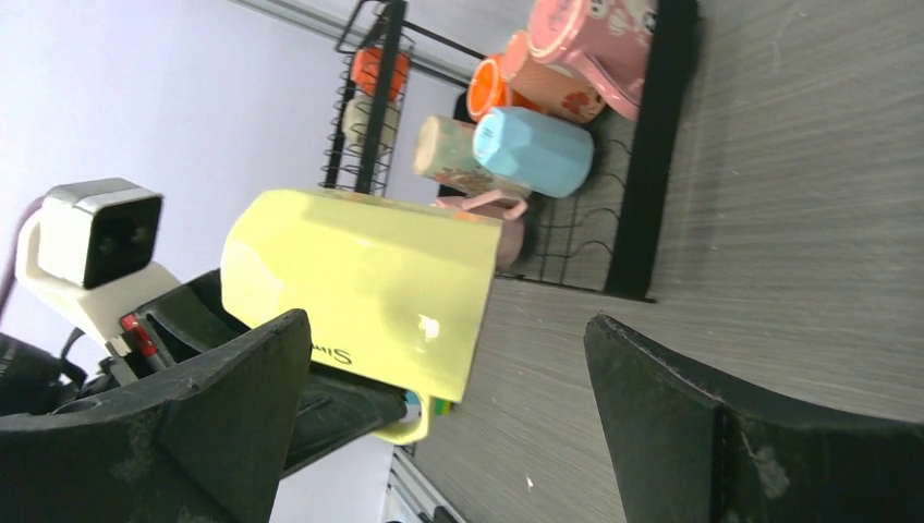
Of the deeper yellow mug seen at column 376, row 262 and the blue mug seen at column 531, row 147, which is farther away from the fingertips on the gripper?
the blue mug
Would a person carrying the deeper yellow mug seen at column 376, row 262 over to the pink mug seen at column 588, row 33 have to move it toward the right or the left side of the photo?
right
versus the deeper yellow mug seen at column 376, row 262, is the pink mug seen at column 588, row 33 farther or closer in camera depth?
farther
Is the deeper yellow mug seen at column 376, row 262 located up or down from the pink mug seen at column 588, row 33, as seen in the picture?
down
